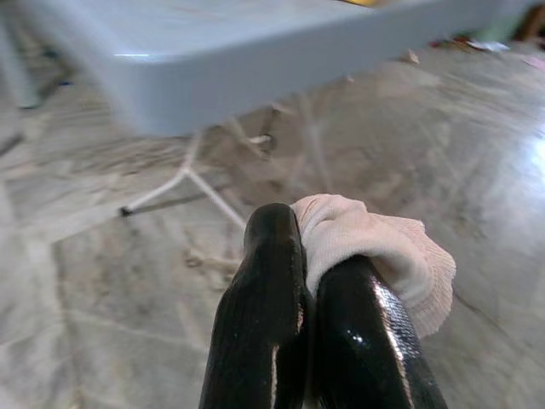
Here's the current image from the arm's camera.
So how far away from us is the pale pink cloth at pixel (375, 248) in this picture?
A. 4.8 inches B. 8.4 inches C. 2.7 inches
C. 2.7 inches

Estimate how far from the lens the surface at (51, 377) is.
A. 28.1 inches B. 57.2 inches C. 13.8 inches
A. 28.1 inches

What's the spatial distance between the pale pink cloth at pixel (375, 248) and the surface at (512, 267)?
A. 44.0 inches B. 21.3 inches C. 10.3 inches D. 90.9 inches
A. 44.0 inches

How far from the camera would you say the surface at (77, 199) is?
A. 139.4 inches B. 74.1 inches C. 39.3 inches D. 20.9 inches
C. 39.3 inches

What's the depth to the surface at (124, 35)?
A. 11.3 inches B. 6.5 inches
B. 6.5 inches

